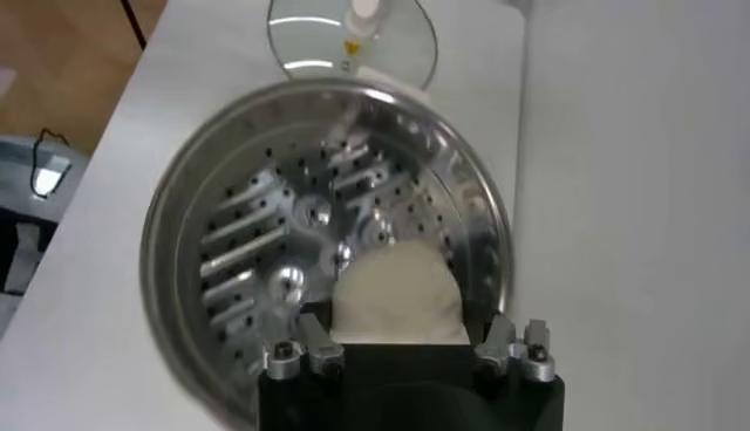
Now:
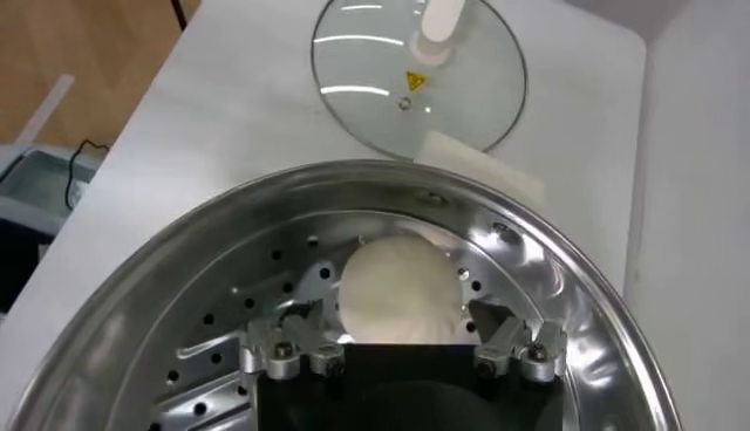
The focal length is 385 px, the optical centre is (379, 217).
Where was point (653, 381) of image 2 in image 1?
[489, 186]
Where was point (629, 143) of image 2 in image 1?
[515, 90]
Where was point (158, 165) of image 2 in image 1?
[156, 121]
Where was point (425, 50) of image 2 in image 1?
[358, 25]
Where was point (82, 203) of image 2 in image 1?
[99, 152]
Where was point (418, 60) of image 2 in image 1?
[353, 32]
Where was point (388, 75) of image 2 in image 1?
[330, 47]
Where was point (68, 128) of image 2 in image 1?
[17, 121]
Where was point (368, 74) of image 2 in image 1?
[315, 45]
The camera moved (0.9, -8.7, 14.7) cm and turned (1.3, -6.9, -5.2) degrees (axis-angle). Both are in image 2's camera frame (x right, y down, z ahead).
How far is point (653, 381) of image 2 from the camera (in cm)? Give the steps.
Same point in image 1: (489, 186)
Lens distortion: small
With the camera's turn undone = (489, 186) rotated by (-1.3, 6.9, 5.2) degrees = (543, 206)
Shift in y = 206 - 381 = -175 px
Pixels from centre = 206 - 217 = -11 px
Depth = (focal length · move down - pixels from centre · move ahead) / shift = (385 · (-8.7) - (-11) · 14.7) / (-175) = (-3349.5 - (-161.7)) / (-175) = -3187.8 / (-175) = 18.2 cm
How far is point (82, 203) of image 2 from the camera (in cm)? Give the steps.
Same point in image 1: (99, 152)
Lens distortion: small
With the camera's turn undone = (99, 152) rotated by (-1.3, 6.9, 5.2) degrees = (171, 144)
Shift in x = 171 - 82 = 89 px
Pixels from centre = 171 - 379 = -208 px
Depth = (focal length · move right - pixels from centre · move ahead) / shift = (385 · 0.9 - (-208) · 14.7) / 89 = (346.5 - (-3057.6)) / 89 = 3404.1 / 89 = 38.2 cm
